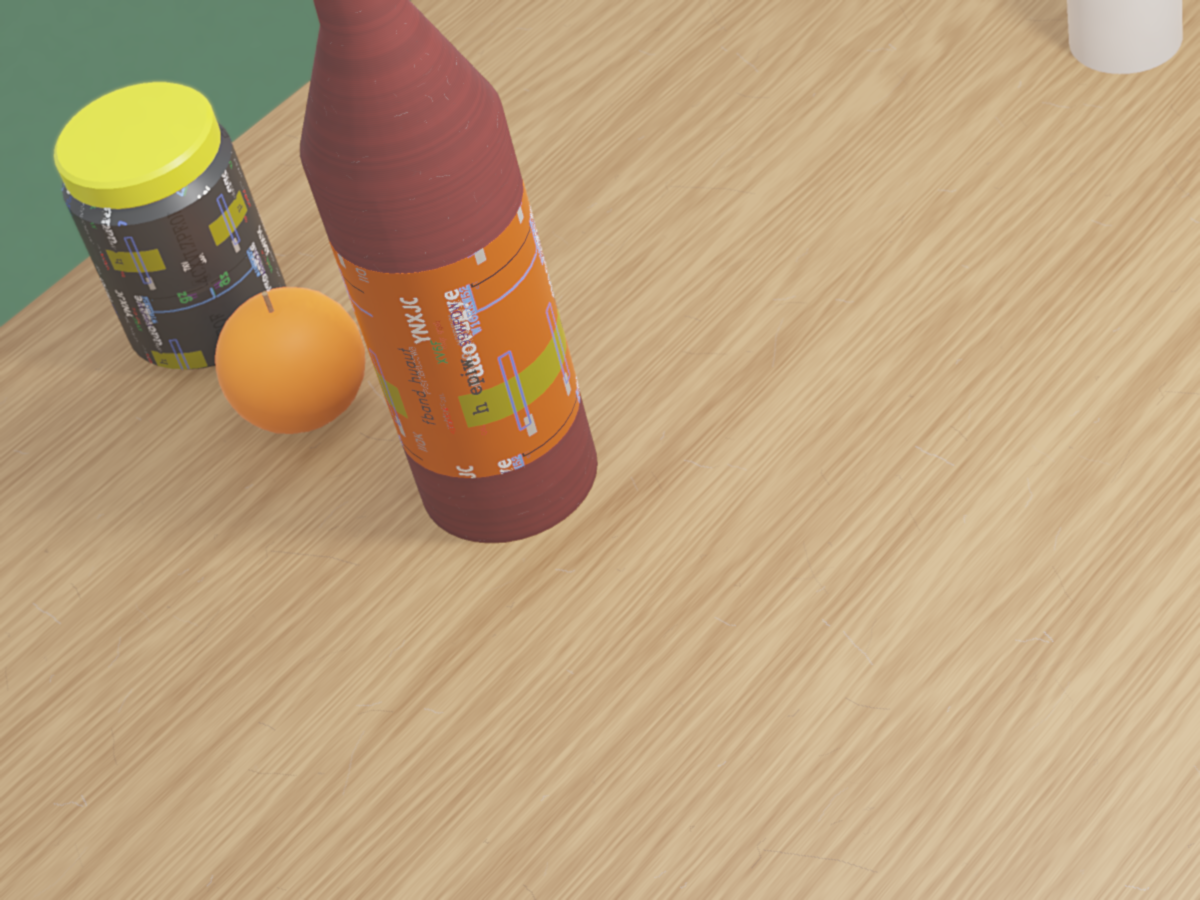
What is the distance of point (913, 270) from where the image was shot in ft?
3.323

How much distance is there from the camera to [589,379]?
1.003m

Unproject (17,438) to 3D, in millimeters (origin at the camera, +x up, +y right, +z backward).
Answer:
(5, -263, -1046)

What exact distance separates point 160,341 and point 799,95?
325 millimetres

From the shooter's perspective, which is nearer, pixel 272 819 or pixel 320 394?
pixel 272 819

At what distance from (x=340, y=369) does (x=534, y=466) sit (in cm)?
11.1

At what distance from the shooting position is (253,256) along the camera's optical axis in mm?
1031

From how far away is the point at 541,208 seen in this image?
3.574 ft

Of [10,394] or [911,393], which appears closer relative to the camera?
[911,393]

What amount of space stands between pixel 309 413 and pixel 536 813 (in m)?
0.223

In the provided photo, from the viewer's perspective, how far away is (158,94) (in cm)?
101.3

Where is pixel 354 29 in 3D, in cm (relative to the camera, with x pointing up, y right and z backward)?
(14.3, -8.4, -79.0)

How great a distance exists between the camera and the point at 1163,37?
1068mm

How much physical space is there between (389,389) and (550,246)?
19.1 centimetres

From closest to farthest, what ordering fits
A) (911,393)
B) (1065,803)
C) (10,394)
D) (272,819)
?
1. (1065,803)
2. (272,819)
3. (911,393)
4. (10,394)

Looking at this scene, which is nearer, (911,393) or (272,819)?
(272,819)

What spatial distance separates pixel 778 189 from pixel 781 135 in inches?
1.54

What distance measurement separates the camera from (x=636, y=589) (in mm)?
916

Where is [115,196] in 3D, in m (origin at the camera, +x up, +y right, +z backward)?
(0.107, -0.205, -0.979)

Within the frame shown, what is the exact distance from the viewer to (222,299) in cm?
102.6

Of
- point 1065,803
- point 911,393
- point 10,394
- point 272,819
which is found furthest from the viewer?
point 10,394

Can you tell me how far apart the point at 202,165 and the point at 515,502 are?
205 millimetres

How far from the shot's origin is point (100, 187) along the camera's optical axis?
38.48 inches
